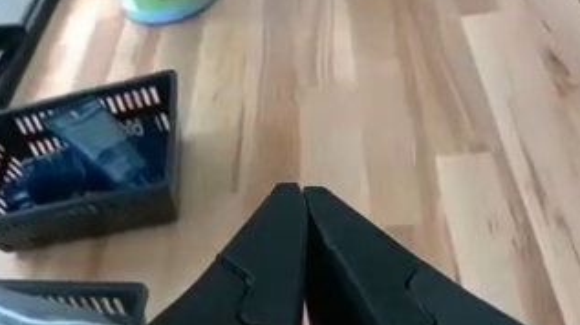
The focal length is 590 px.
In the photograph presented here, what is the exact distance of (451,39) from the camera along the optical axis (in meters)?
0.47

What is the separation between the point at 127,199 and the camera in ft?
1.20

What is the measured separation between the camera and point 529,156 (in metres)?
0.38

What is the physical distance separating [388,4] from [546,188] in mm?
223

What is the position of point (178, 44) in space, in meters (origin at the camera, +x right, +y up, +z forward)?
(-0.104, 0.110, 0.540)

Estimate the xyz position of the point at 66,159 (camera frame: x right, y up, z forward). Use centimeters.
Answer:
(-15.2, 0.2, 39.2)

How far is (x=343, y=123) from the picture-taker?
0.43 metres

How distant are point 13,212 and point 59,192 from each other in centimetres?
3.5

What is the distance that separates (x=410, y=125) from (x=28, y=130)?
0.29 meters

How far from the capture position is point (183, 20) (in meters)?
0.56

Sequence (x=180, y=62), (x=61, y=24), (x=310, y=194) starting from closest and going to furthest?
1. (x=310, y=194)
2. (x=180, y=62)
3. (x=61, y=24)

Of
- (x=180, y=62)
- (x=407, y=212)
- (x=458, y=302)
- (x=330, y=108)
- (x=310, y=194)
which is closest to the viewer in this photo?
(x=458, y=302)

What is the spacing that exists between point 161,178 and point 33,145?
0.13 meters

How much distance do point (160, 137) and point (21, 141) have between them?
11.6 centimetres

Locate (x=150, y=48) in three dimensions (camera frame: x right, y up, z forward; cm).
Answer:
(-13.2, 10.8, 54.7)

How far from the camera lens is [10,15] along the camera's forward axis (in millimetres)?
2466

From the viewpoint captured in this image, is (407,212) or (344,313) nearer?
(344,313)

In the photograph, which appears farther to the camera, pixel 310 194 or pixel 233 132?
pixel 233 132

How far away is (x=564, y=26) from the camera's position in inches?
17.66

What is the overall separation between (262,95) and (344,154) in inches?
3.73

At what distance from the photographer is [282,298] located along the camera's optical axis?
6.7 cm

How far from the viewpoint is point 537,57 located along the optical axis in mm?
435
